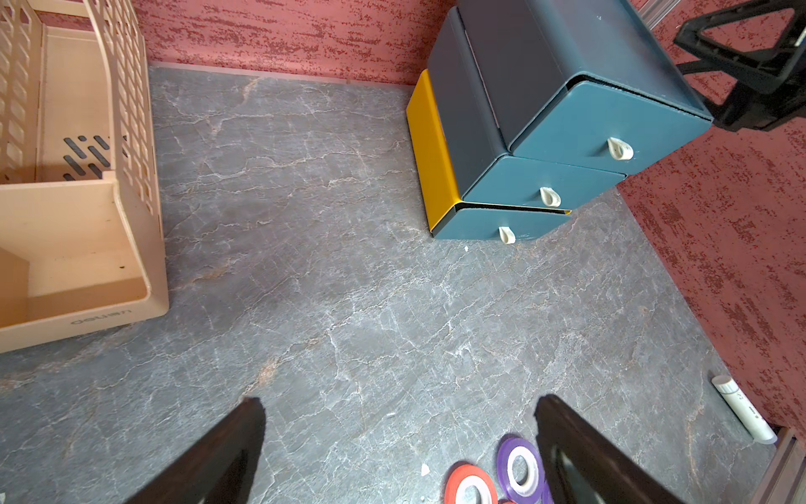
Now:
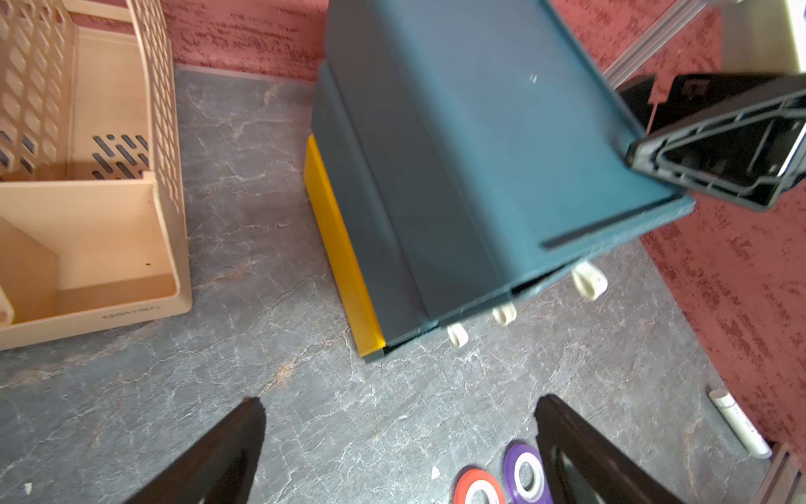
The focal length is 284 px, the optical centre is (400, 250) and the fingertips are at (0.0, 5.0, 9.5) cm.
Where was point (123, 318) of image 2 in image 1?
[94, 324]
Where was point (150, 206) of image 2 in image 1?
[112, 207]
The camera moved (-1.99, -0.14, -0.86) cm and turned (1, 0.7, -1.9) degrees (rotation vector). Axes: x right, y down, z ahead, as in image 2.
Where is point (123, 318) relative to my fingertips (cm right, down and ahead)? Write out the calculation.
In image 1: (94, 324)
Lens distortion: small
Corrected for the turn = (94, 324) rotated by (-1, -0.7, 1.9) degrees = (83, 320)
Shift in x = 83 - 123 = -40 px
Pixels from centre = 83 - 400 = -317 px
Depth = (focal length * move right - pixels from centre * move ahead) / shift = (284 * (-1.99) - (-317) * (-0.86)) / (-40) = (-565.16 - 272.62) / (-40) = -837.78 / (-40) = 20.9 cm
Right of the camera ≈ -20.5 cm
Down from the camera ≈ 4.8 cm
Offset = (right, down, depth) - fingertips = (-20.5, 4.8, 20.9) - (0.0, 5.0, 9.5) = (-20.5, -0.2, 11.4) cm
Between the fingers? no
